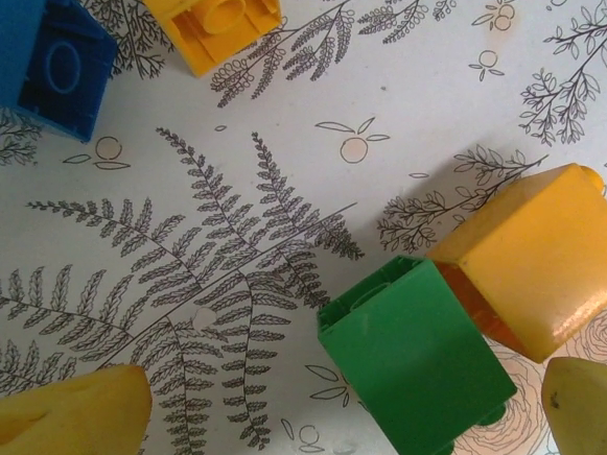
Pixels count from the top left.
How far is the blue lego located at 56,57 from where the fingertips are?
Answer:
4.3 inches
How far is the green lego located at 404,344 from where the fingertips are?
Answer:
0.6 inches
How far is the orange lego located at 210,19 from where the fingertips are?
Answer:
3.8 inches
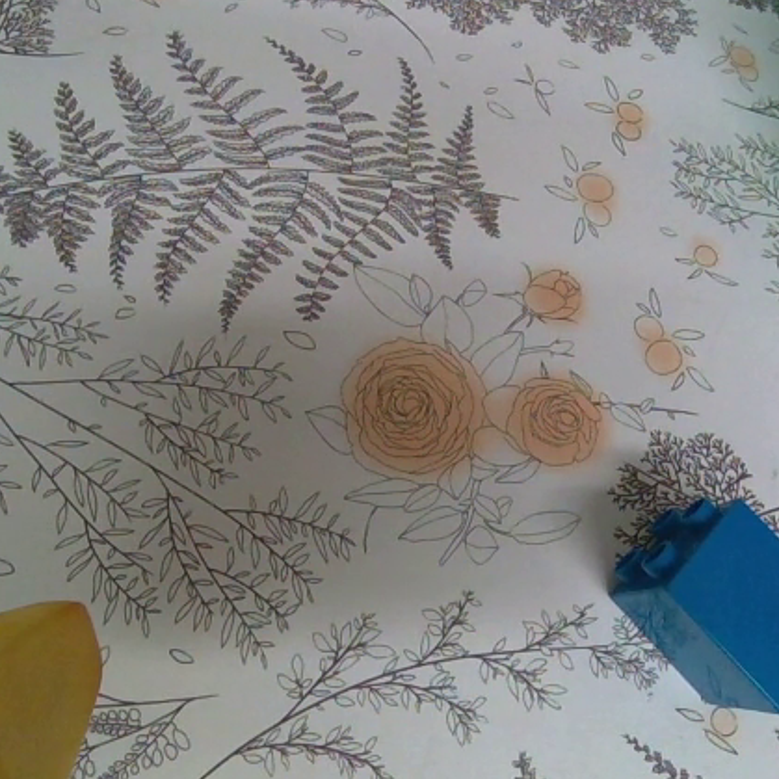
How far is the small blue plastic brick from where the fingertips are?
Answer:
3.9 inches
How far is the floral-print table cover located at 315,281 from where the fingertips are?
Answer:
5.3 inches
